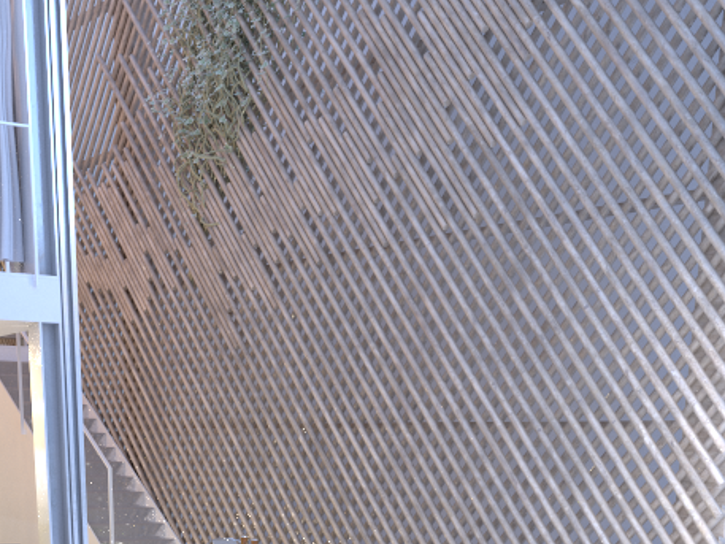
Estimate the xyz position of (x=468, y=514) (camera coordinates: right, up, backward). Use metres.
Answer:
(0.48, -0.99, -6.01)

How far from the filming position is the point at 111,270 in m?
8.86

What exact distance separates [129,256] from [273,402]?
5.82ft

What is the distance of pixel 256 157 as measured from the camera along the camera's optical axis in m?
7.61

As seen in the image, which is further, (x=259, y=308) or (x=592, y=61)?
(x=259, y=308)

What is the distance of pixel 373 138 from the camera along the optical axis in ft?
22.3

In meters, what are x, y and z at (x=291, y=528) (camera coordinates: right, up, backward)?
(-0.37, -1.24, -7.12)

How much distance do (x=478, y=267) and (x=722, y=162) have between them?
126 centimetres

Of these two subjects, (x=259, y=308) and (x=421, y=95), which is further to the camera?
(x=259, y=308)

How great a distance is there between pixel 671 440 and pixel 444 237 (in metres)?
1.60

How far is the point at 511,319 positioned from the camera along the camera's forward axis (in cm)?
594

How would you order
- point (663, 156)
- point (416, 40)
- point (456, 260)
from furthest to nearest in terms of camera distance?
point (416, 40) > point (456, 260) > point (663, 156)

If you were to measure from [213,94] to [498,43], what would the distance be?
2.13m

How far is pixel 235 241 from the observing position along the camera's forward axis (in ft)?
25.3

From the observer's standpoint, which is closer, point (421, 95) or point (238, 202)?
point (421, 95)

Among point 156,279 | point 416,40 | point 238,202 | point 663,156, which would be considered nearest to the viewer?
point 663,156

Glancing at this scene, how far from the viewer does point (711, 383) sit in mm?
5074

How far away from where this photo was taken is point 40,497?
214 inches

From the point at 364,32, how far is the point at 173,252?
6.30 ft

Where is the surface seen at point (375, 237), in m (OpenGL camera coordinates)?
(0.06, 0.14, -6.74)

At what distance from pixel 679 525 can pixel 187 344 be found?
3763 mm

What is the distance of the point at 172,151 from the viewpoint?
27.3 feet

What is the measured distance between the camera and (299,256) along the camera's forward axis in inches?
289
